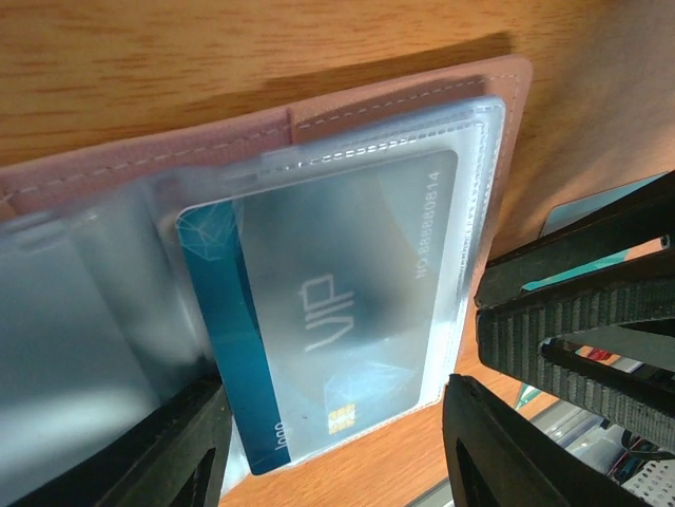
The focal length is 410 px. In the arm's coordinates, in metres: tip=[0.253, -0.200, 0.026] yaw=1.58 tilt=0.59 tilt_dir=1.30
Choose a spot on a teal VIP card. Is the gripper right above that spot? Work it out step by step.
Teal VIP card: at (314, 274)
Spot straight below the gripper: (321, 375)
Gap right in the image ≈ 0.000 m
Gap up in the image ≈ 0.031 m
Image right, in the arm's axes = (cos(yaw), sin(yaw)) = (cos(1.58), sin(1.58)) = (-0.009, 1.000)
Image up, in the arm's axes = (-sin(yaw), cos(yaw)) = (-1.000, -0.009)
Move = gap right * image right + gap up * image up = 0.000 * (-0.009, 1.000) + 0.031 * (-1.000, -0.009) = (-0.031, 0.000) m
Goal = tip + move = (0.253, -0.200) + (-0.031, 0.000) = (0.222, -0.200) m
Distance to move = sqrt((-0.031)^2 + 0.000^2) = 0.031 m
Lined up (within 0.02 m)? 0.031 >= 0.02, so no
